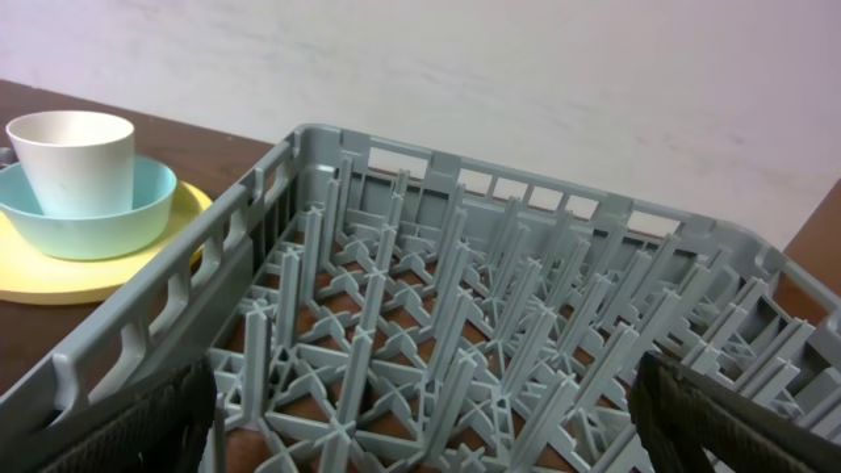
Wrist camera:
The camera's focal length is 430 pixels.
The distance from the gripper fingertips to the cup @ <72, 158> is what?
329 millimetres.
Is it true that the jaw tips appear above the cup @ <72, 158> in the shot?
No.
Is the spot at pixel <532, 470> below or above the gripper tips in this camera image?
Below.
